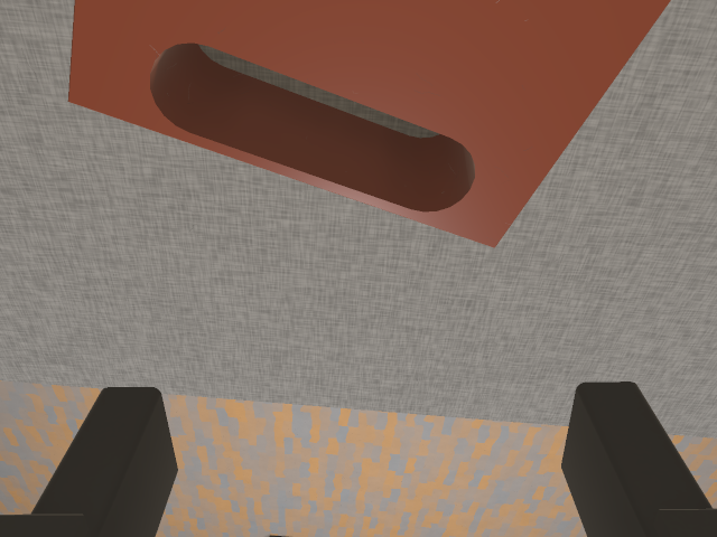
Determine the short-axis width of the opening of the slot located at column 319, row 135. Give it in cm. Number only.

4

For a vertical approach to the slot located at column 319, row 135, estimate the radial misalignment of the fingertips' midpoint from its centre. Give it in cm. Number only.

3

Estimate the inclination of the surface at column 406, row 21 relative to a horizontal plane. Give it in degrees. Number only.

0

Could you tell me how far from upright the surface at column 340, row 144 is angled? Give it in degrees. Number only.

0

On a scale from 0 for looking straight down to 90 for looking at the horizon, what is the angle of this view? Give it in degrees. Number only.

42

